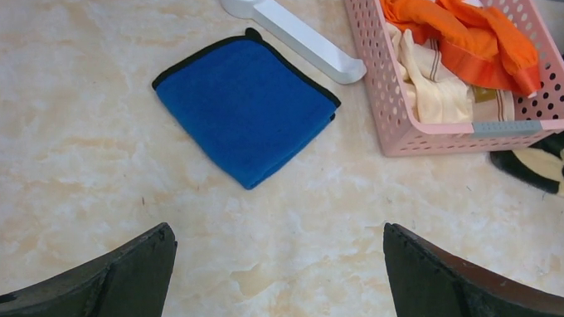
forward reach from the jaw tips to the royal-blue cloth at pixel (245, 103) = 24.4 centimeters.
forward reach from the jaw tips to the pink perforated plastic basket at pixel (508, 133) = 18.9 centimeters.
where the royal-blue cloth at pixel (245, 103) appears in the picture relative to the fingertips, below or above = Above.
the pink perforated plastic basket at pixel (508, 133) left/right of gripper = Right.
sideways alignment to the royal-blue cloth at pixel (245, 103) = Left: 3.8 centimeters.
